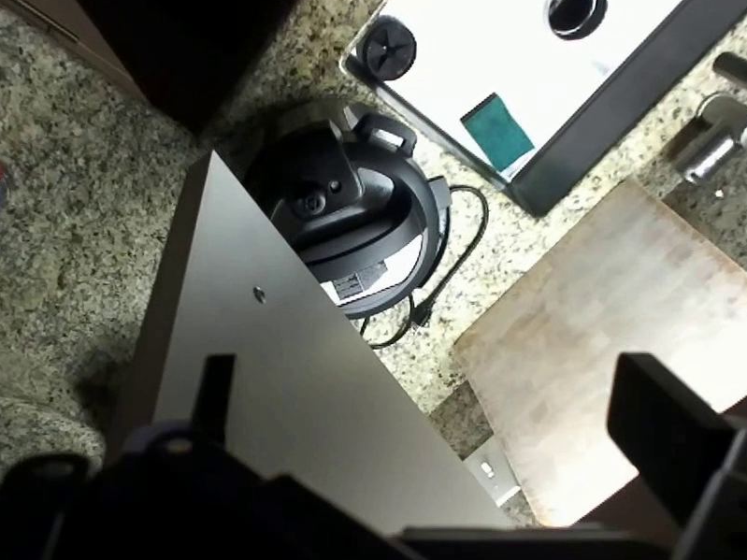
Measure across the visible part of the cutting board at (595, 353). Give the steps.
True size ≈ 37.6 cm
Opposite edges: (493, 430), (727, 256)
Apparent size = √((727 - 493)² + (430 - 256)²) = 292 px
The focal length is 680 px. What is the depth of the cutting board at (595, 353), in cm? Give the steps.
Distance from the camera = focal length × true size / apparent size = 680 × 37.6 / 292 = 87.6 cm
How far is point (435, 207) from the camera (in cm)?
78.1
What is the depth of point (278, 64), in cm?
90.8
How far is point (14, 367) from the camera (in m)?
1.122
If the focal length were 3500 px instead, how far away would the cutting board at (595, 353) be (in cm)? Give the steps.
Distance from the camera = focal length × true size / apparent size = 3500 × 37.6 / 292 = 450.7 cm
